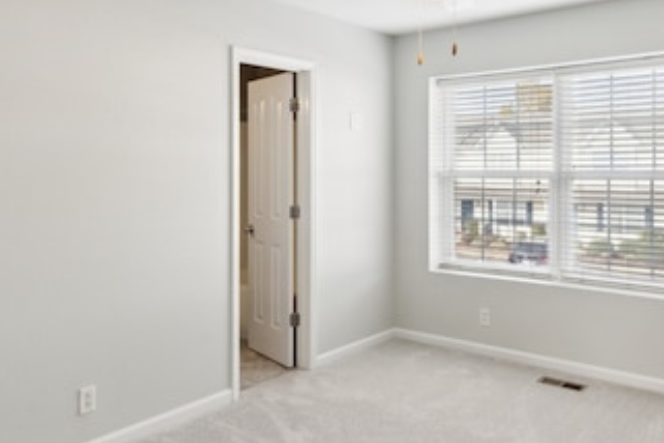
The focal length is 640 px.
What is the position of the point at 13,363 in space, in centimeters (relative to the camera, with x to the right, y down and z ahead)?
(-138, 61, 290)

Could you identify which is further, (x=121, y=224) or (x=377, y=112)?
(x=377, y=112)

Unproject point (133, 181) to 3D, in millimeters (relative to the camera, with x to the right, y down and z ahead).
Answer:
(-1007, -214, 3292)

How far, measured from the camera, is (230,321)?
3.84 m

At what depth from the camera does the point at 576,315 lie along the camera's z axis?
4.18 m

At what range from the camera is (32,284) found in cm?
293

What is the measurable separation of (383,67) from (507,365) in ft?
7.86

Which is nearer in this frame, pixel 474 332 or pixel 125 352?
pixel 125 352

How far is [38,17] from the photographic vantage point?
286 cm

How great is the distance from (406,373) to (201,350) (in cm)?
140

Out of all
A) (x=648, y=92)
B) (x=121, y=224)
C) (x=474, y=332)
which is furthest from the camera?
(x=474, y=332)

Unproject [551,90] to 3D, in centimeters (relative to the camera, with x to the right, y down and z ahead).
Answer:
(152, -91, 427)

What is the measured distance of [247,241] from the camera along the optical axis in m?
5.25

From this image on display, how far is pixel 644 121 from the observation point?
387cm

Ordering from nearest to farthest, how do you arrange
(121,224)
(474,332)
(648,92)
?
(121,224) < (648,92) < (474,332)

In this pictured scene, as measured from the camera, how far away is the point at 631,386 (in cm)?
396

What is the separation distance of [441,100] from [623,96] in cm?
138

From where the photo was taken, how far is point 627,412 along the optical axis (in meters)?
3.57

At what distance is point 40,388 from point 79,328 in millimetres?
299

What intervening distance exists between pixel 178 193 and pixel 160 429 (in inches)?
49.0

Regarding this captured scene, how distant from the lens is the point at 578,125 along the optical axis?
4.16 m

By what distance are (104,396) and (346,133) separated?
2360 mm

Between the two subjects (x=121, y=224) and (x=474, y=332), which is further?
(x=474, y=332)
